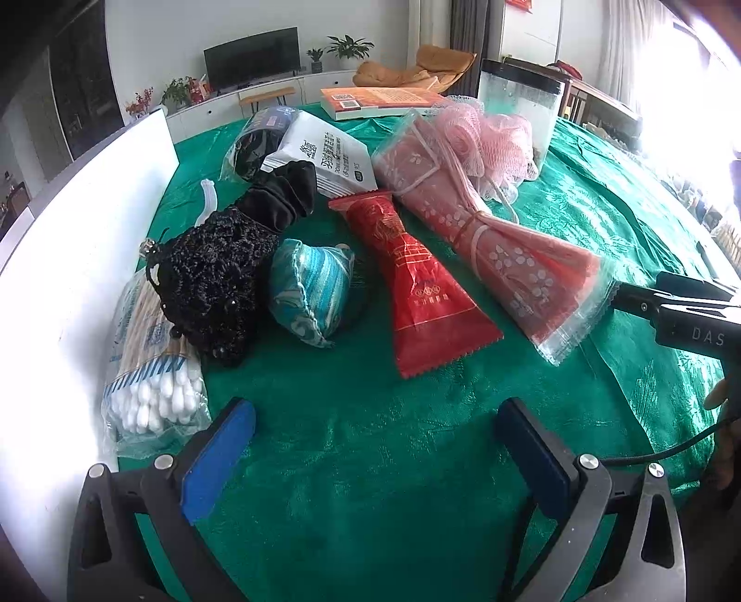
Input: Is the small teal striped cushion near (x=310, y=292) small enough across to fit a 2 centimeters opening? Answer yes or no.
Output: No
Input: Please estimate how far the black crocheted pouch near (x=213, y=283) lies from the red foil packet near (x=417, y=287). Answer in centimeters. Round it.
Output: Approximately 8 centimeters.
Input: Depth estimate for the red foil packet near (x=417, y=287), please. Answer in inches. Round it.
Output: It's roughly 4 inches from the lens.
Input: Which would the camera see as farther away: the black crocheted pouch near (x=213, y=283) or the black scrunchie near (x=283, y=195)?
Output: That's the black scrunchie.
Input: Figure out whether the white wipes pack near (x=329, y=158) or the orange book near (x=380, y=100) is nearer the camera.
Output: Should be the white wipes pack.
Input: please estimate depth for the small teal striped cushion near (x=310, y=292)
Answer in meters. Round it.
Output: It's roughly 0.11 meters from the lens.
